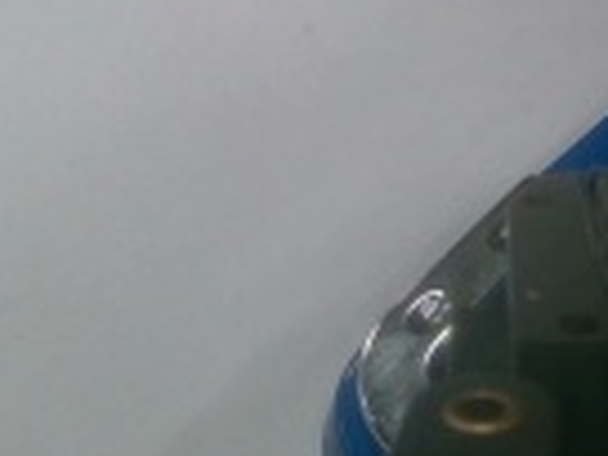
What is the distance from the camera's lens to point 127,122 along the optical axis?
6.99 inches

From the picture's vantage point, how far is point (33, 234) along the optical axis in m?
0.163

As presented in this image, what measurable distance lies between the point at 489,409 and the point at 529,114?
122 millimetres

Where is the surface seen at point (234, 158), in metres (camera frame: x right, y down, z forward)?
(-0.011, -0.012, 0.170)

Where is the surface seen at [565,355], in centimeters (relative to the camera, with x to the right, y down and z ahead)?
(1.7, 0.8, 6.2)

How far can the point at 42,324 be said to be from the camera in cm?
15.2

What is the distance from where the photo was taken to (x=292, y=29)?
0.623 feet

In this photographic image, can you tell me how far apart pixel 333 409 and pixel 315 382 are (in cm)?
1.2

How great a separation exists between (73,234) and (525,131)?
0.252 feet

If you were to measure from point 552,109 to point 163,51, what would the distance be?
0.073 m

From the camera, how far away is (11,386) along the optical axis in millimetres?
146

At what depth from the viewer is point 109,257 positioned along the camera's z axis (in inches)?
6.26

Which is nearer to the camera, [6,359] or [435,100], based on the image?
[6,359]

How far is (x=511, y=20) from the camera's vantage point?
187 mm

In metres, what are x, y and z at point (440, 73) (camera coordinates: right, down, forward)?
(0.026, -0.029, 0.179)

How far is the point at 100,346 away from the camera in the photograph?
5.86 inches

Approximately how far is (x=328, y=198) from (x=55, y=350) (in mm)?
47

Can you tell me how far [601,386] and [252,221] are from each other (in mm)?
104

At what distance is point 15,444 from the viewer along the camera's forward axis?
0.140 meters
